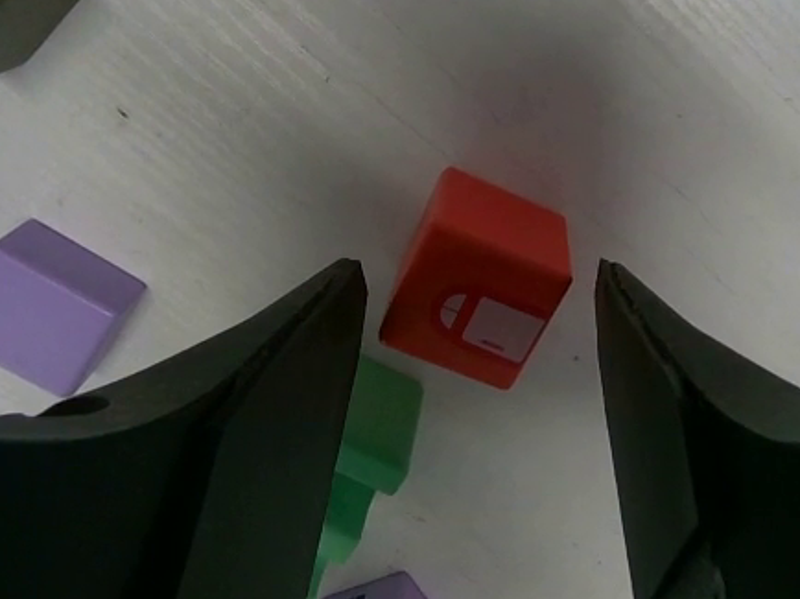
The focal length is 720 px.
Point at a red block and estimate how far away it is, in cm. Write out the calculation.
Position in the image: (485, 277)
Endpoints: (446, 368), (518, 198)
Span in the image = sqrt((518 - 446)^2 + (368 - 198)^2) = 185 px
Real span: about 3.8 cm
Depth = focal length * real span / span in the image = 720 * 3.8 / 185 = 14.8 cm
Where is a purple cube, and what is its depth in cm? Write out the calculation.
Position in the image: (48, 305)
Endpoints: (10, 371), (81, 247)
Span in the image = sqrt((81 - 10)^2 + (371 - 247)^2) = 143 px
Real span: about 3.3 cm
Depth = focal length * real span / span in the image = 720 * 3.3 / 143 = 16.6 cm
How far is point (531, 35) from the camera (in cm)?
14.8
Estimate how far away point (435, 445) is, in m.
0.189
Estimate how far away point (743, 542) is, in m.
0.060
